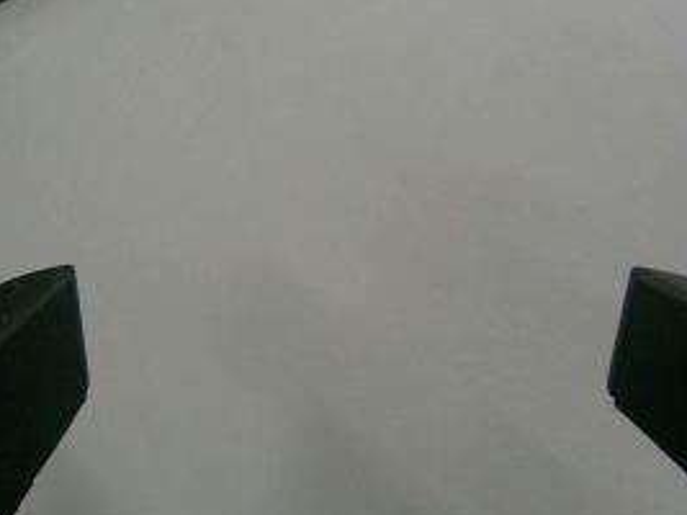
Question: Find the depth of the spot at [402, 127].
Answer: approximately 25.4 cm

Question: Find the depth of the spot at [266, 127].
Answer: approximately 26.2 cm

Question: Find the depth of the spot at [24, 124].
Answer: approximately 27.9 cm

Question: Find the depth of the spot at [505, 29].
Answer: approximately 28.5 cm

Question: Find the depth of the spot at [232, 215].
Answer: approximately 23.4 cm

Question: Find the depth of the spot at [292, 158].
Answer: approximately 24.9 cm

